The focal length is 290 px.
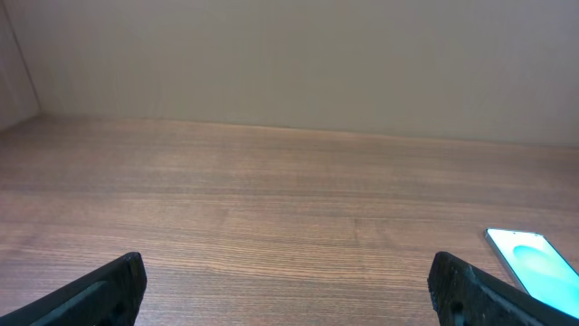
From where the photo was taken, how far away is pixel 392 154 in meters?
0.56

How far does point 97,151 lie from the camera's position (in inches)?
19.47

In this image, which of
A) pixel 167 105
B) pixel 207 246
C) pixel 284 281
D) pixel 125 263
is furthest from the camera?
pixel 167 105

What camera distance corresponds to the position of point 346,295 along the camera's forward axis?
0.28 m

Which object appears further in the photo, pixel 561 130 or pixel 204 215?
pixel 561 130

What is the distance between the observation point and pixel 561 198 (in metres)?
0.46

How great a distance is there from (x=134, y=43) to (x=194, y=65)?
0.12 meters

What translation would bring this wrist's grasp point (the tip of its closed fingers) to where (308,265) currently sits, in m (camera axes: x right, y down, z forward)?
(0.021, 0.075, 0.217)

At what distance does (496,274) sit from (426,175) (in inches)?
8.06

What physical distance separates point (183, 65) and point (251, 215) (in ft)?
1.21

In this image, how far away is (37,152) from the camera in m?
0.48

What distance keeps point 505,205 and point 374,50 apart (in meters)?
0.34

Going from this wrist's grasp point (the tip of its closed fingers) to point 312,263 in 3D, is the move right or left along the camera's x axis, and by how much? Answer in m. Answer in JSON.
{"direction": "right", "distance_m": 0.025}

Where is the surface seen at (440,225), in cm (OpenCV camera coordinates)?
(19.8, 8.0, 38.4)

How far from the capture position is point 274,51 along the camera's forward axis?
0.56 m

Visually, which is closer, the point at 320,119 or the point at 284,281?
the point at 284,281

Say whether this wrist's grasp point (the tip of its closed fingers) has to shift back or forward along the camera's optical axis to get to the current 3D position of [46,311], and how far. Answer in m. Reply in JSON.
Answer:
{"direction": "back", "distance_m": 0.037}

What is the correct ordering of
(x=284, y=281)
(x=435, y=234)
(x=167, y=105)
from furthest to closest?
(x=167, y=105) > (x=435, y=234) > (x=284, y=281)

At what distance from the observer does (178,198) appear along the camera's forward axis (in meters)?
0.40

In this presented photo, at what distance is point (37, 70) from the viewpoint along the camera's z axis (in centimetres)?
59.2

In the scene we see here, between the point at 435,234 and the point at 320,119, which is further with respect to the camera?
the point at 320,119

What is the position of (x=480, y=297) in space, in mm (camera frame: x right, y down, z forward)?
(47, 33, 71)

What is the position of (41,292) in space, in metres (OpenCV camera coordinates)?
(-0.228, 0.118, 0.266)

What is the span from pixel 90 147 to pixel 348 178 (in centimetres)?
44.7

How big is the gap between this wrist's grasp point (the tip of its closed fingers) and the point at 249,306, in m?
0.20

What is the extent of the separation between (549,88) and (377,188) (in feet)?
1.46

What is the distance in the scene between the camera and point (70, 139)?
0.53m
